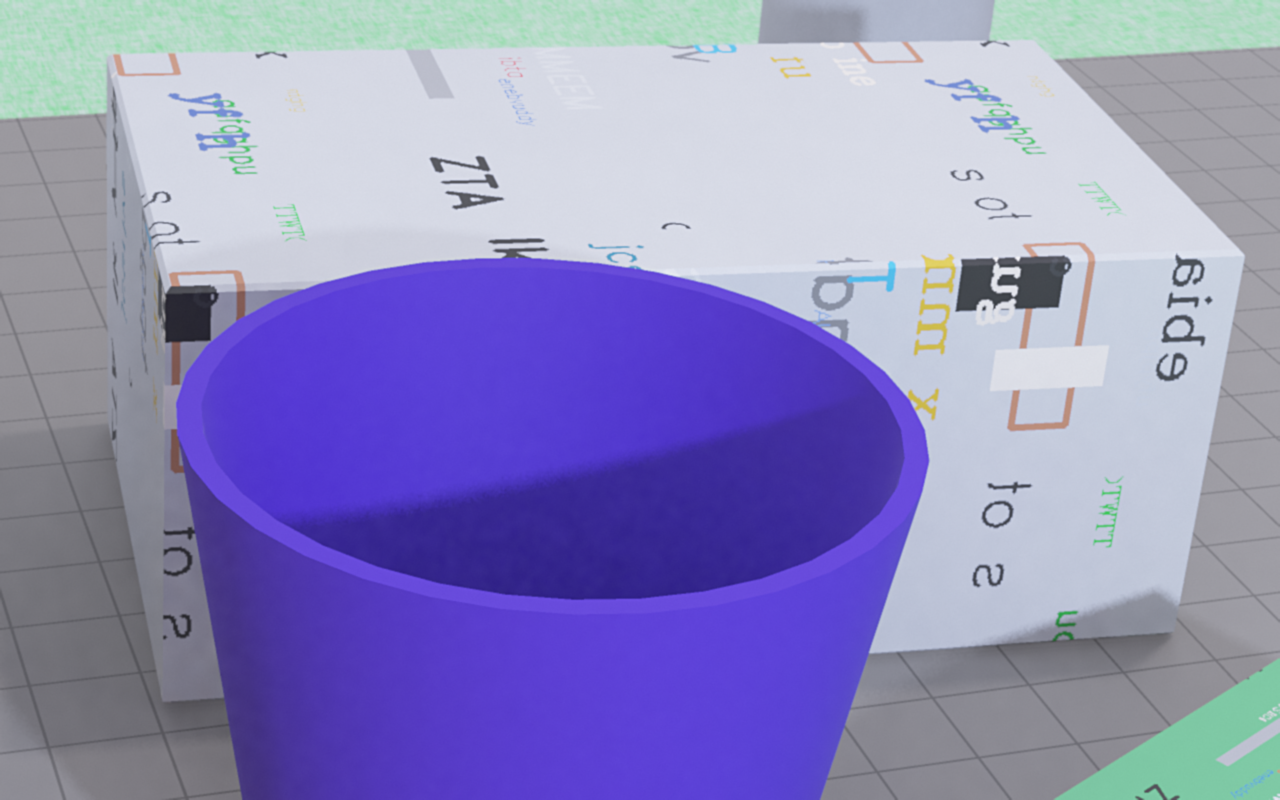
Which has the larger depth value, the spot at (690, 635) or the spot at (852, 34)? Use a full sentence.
Checking the spot at (690, 635) against the spot at (852, 34), the farther from the camera turns out to be the spot at (852, 34).
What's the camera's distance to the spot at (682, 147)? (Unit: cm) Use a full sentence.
From the viewpoint of this photo, the spot at (682, 147) is 48 centimetres away.
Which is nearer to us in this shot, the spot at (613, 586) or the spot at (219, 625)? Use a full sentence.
Of the spot at (613, 586) and the spot at (219, 625), nearest the camera position is the spot at (219, 625).
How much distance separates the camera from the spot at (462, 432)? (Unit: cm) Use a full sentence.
The depth of the spot at (462, 432) is 41 centimetres.
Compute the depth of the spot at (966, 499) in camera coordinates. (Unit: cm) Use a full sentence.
The camera is separated from the spot at (966, 499) by 47 centimetres.
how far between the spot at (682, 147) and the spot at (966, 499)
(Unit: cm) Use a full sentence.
A straight line from the spot at (682, 147) to the spot at (966, 499) would be 7 centimetres long.
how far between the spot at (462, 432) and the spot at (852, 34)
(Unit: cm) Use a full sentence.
The straight-line distance between the spot at (462, 432) and the spot at (852, 34) is 25 centimetres.
